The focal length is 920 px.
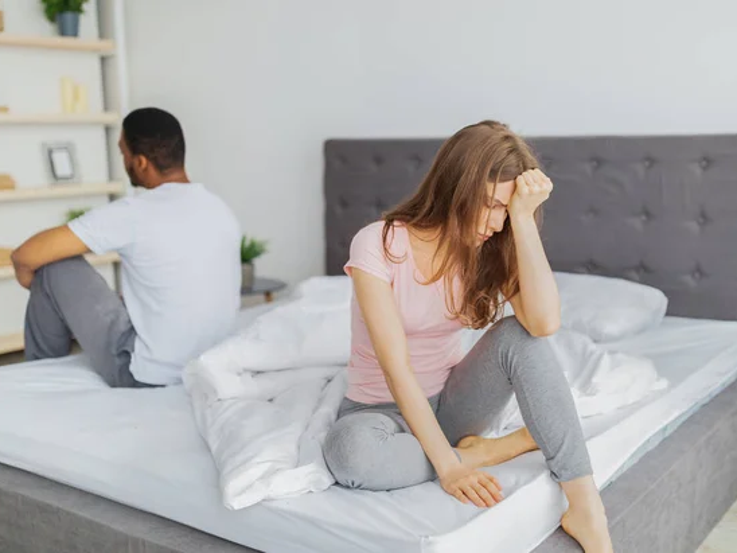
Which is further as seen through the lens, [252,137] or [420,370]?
[252,137]

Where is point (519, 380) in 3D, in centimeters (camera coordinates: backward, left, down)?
(-165, -27, 19)

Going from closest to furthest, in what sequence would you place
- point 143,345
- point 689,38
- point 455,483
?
point 455,483, point 143,345, point 689,38

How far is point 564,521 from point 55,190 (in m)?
3.32

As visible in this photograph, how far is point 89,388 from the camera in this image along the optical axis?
7.84ft

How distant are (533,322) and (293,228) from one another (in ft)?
8.06

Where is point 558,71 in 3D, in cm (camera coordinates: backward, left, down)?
(-319, -66, -71)

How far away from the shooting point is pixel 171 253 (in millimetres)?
2403

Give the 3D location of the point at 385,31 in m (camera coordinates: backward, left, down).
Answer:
(-3.59, -0.07, -0.96)

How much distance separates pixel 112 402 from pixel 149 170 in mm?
681

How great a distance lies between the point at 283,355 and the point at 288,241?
1.77 meters

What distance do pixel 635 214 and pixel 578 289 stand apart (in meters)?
0.34

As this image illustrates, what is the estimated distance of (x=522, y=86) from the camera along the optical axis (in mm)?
3275

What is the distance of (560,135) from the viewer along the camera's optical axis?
10.5 feet

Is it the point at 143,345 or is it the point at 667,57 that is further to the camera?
the point at 667,57

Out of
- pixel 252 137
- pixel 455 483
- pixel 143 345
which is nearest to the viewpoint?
pixel 455 483

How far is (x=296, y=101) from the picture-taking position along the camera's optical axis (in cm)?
392

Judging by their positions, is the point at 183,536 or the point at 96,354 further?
the point at 96,354

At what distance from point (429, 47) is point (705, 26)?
39.9 inches

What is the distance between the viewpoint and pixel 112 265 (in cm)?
475

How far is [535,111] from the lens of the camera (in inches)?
128

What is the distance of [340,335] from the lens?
95.1 inches

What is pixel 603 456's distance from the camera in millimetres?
1871
